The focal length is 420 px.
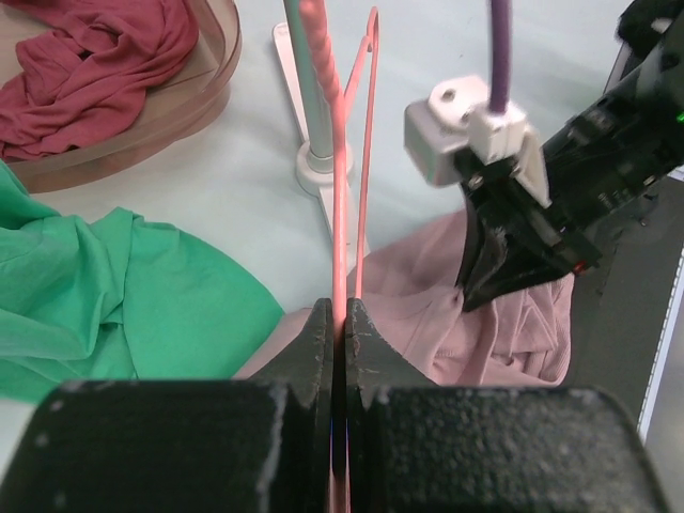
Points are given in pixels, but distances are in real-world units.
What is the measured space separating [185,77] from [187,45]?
1.28 inches

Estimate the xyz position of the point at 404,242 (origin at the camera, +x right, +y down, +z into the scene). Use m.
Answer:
(0.054, -0.016, 0.383)

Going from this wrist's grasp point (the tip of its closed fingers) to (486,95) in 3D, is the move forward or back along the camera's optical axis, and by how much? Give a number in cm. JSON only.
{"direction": "forward", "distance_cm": 4.3}

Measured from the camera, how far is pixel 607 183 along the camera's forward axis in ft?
0.724

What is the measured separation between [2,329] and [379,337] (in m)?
0.236

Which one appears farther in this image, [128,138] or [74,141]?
[74,141]

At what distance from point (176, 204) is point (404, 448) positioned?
42.2cm

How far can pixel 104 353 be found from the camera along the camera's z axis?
1.036 feet

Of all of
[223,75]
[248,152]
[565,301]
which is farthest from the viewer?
[248,152]

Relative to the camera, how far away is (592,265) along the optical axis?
256 millimetres

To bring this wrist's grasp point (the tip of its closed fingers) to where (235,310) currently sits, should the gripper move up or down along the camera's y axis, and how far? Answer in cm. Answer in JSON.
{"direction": "down", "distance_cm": 2.6}

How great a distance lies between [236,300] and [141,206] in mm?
146

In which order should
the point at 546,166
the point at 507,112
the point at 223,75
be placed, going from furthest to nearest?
the point at 223,75
the point at 546,166
the point at 507,112

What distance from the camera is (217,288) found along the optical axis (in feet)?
1.190

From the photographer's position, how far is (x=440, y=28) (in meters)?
0.498

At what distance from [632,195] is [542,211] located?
0.053m

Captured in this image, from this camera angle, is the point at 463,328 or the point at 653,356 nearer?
the point at 463,328

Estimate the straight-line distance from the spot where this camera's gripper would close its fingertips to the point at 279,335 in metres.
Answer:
0.191

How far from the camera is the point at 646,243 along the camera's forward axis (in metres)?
0.401

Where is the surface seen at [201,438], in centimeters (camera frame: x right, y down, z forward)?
(-1.1, 1.4, 3.1)

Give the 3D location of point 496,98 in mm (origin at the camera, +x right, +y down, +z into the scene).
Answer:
(61, -66, 169)

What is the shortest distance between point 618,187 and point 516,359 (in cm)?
17.3

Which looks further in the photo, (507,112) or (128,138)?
(128,138)

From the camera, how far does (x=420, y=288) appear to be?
361 millimetres

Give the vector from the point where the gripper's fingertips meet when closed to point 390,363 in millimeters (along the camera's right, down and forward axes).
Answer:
(11, 4, -61)

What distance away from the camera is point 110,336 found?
0.317 m

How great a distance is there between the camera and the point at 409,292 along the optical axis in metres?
0.355
